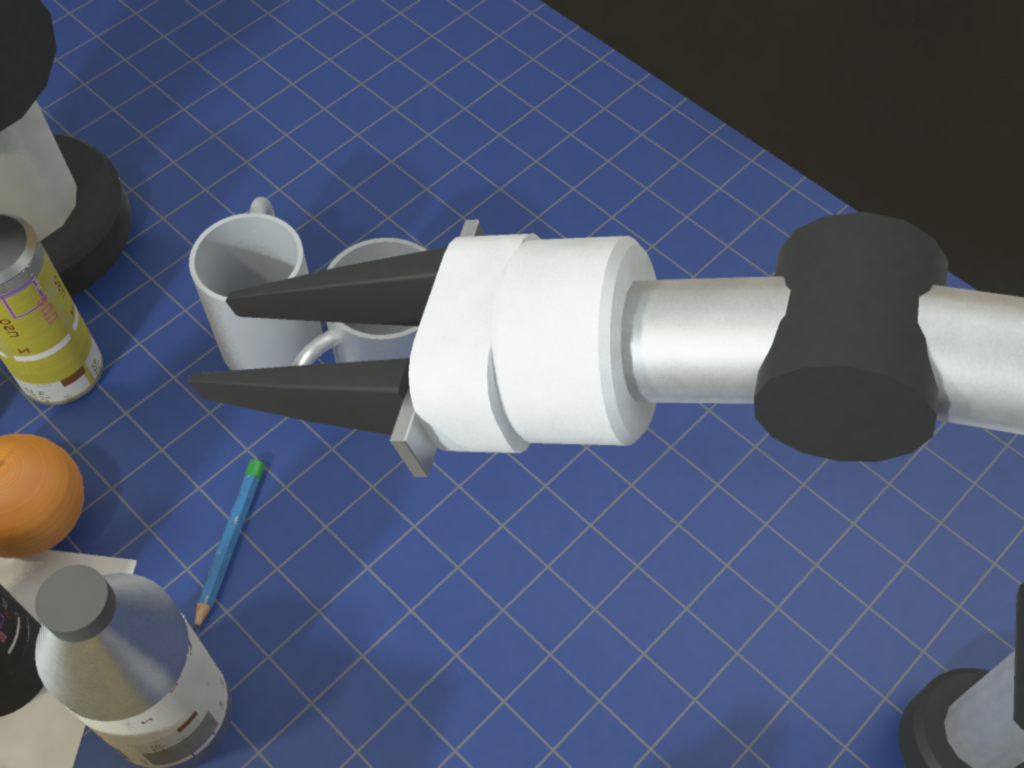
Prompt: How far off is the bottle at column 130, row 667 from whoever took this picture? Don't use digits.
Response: fifty-one centimetres

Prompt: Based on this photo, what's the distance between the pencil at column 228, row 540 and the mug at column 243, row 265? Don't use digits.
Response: eighteen centimetres

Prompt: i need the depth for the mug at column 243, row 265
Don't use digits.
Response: seventy-four centimetres

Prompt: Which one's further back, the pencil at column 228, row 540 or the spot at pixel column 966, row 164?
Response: the spot at pixel column 966, row 164

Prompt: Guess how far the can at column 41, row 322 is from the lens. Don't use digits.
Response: sixty-seven centimetres

